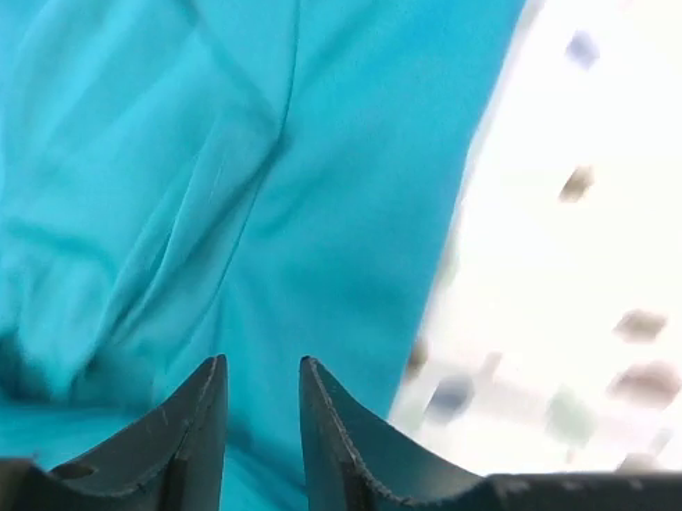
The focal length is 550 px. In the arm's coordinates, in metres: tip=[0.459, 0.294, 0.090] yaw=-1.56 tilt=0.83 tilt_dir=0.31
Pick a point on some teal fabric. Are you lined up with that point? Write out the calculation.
Teal fabric: pixel (174, 164)
Going straight down, the gripper lands at: (319, 333)
Offset right in the picture ≈ -0.058 m
Offset up in the picture ≈ 0.069 m
Picture right, in the arm's axes = (cos(yaw), sin(yaw)) = (cos(-1.56), sin(-1.56)) = (0.011, -1.000)
Picture up, in the arm's axes = (-sin(yaw), cos(yaw)) = (1.000, 0.011)
Move = offset right * picture right + offset up * picture up = -0.058 * (0.011, -1.000) + 0.069 * (1.000, 0.011) = (0.068, 0.059) m
New position = tip + move = (0.459, 0.294) + (0.068, 0.059) = (0.527, 0.353) m
Distance to move = sqrt(0.068^2 + 0.059^2) = 0.090 m
Lined up (within 0.02 m)? 0.090 >= 0.02, so no
